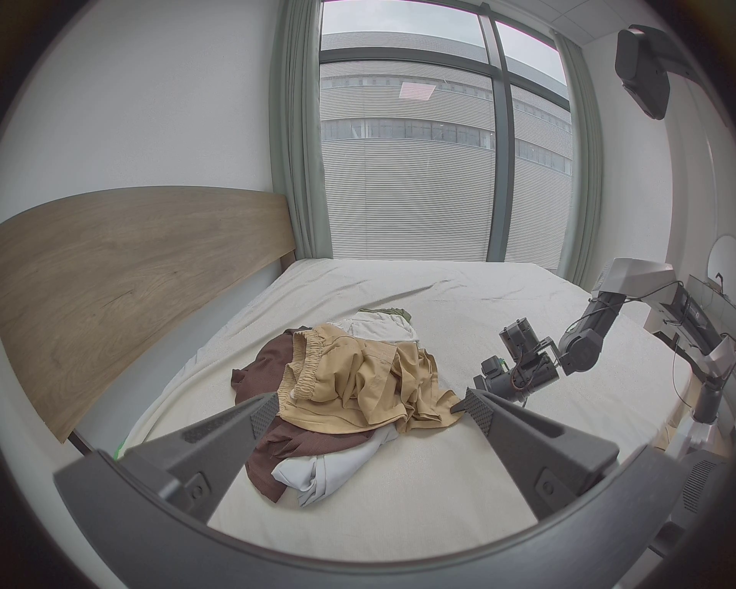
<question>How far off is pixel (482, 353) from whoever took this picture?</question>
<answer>48.9 cm, roughly.</answer>
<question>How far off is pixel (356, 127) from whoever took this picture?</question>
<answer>117.0 cm, roughly.</answer>
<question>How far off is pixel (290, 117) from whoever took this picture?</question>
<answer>95.2 cm, roughly.</answer>
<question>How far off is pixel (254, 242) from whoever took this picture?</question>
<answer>85.3 cm, roughly.</answer>
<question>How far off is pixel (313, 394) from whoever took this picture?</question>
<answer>28.7 cm, roughly.</answer>
